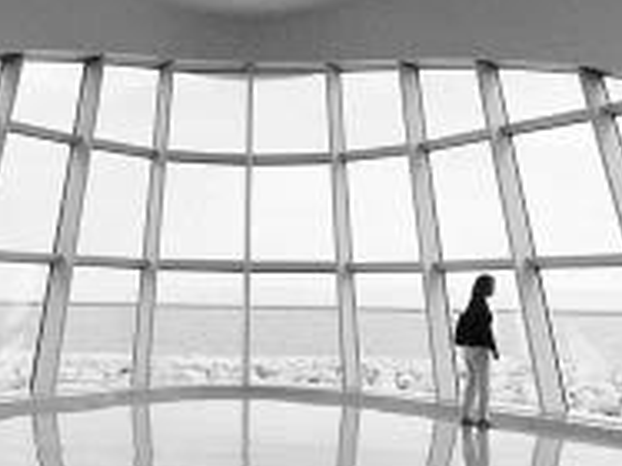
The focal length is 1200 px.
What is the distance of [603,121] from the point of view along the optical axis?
12142 mm

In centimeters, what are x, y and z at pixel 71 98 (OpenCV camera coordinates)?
(-284, -158, 1405)

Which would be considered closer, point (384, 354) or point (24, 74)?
point (24, 74)

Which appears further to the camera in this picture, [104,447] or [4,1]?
[4,1]

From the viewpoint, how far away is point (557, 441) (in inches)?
440

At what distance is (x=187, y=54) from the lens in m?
13.7

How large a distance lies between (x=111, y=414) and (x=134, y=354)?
2.79 meters

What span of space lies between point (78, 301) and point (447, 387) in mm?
4674

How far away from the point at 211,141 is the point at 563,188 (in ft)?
14.9

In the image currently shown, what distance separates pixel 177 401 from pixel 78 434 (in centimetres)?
403

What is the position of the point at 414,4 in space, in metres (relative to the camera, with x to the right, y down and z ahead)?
(1.05, -2.38, 12.94)

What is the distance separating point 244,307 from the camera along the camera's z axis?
1570 centimetres

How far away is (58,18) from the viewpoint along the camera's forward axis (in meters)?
12.4

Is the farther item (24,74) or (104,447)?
(24,74)

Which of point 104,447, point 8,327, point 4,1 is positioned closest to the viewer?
point 104,447

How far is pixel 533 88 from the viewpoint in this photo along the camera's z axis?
1311cm

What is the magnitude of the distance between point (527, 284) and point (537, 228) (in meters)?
0.64

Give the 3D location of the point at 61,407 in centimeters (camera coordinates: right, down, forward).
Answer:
(-287, 200, 1345)

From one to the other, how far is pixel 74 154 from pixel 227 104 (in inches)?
90.4

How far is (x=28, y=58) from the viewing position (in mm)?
13060

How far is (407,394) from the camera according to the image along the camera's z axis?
15.4 m

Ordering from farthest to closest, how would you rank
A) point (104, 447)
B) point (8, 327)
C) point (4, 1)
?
1. point (8, 327)
2. point (4, 1)
3. point (104, 447)

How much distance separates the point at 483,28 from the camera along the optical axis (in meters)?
12.2
